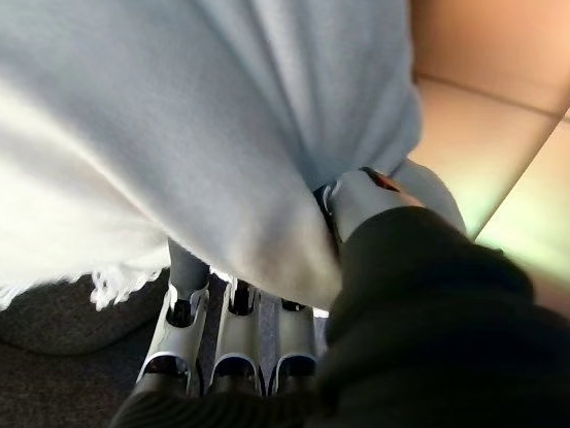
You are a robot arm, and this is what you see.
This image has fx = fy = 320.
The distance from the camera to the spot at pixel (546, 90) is 769 mm.
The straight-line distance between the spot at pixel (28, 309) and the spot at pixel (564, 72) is 1125 mm.
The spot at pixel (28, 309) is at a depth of 443 mm.
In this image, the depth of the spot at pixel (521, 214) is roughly 921 mm.
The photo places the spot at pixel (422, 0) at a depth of 820 mm.
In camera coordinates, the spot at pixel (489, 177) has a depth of 922 mm.
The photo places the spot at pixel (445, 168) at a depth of 977 mm.
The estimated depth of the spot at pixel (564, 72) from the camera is 737 mm.
